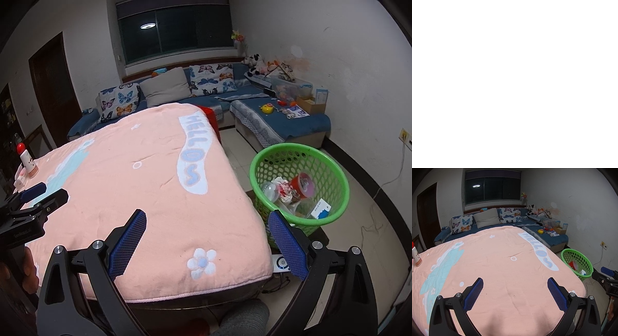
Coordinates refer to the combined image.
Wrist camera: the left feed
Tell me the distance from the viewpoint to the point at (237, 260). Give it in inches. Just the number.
7.4

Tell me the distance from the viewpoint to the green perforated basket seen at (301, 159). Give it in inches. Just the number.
16.8

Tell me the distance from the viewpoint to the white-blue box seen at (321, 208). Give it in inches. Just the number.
12.4

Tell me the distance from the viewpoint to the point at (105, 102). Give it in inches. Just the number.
63.5

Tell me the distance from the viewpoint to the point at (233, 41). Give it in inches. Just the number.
92.0

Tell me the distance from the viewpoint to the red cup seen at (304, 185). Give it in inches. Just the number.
16.0

